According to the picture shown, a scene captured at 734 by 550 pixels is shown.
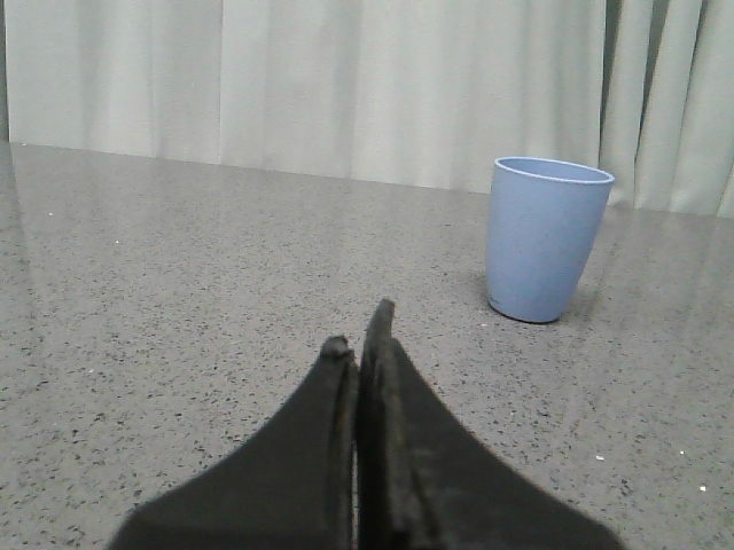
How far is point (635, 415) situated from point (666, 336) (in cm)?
12.3

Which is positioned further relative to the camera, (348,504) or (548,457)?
(548,457)

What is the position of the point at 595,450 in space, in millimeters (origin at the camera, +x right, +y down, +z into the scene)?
(108, 96, 270)

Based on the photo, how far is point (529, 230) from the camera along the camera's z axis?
0.368 meters

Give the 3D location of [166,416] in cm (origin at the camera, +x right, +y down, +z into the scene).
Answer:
(-9.3, 7.7, 26.2)

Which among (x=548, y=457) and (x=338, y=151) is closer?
(x=548, y=457)

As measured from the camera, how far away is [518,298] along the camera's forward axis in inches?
15.42

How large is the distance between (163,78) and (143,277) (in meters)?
0.433

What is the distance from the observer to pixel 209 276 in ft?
1.380

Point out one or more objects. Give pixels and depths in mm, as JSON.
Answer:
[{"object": "blue cup", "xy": [545, 237], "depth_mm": 365}]

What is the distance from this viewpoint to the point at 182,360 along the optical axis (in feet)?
1.012

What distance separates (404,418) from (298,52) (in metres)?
0.711

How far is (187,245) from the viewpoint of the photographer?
0.476 m

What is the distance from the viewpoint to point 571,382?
0.328 metres

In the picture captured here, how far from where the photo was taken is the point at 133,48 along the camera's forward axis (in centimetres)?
73.3

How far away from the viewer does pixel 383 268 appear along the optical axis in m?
0.474

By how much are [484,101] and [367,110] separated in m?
0.156

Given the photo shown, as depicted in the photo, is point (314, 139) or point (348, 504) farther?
point (314, 139)
